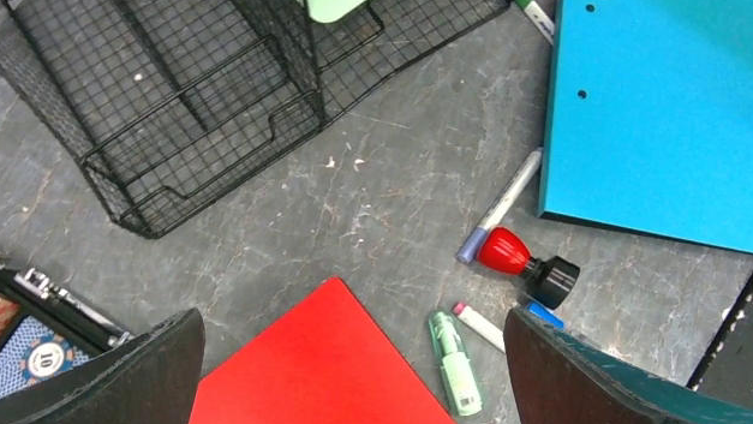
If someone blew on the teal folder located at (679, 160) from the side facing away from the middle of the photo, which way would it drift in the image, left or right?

left

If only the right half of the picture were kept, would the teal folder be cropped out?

no

